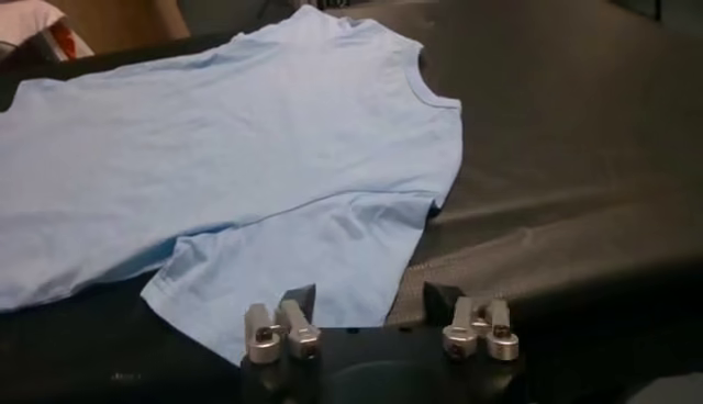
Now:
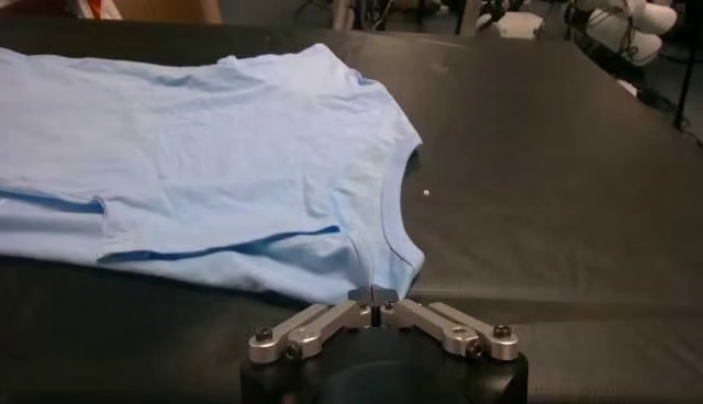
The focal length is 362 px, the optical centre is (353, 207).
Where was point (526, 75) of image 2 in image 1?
[509, 11]
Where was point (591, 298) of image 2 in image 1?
[623, 187]
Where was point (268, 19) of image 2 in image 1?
[231, 25]
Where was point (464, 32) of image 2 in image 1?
out of view
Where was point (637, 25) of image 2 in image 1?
out of view
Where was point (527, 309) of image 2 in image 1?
[568, 208]
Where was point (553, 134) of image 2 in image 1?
[549, 58]
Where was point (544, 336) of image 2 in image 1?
[589, 227]
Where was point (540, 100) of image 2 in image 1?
[529, 31]
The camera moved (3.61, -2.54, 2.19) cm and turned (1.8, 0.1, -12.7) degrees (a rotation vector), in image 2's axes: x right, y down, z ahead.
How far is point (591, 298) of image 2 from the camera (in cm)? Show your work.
Same point in image 1: (623, 187)
Lens distortion: small
Corrected for the turn = (623, 187) rotated by (-1.8, -0.1, 12.7) degrees = (619, 258)
Disparity in y = 258 − 298 = -40 px
Pixels from centre = 258 − 207 = 51 px
Depth = (focal length × move down − pixels from centre × move ahead) ÷ disparity = (362 × (-2.54) − 51 × 2.19) ÷ (-40) = (-919.48 − 111.69) ÷ (-40) = -1031.17 ÷ (-40) = 25.8 cm
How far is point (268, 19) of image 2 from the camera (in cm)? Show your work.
Same point in image 1: (231, 25)
Lens distortion: small
Corrected for the turn = (231, 25) rotated by (-1.8, -0.1, 12.7) degrees = (273, 17)
Disparity in x = 273 − 268 = 5 px, too small to triangulate
Estimated depth ≈ 302.7 cm
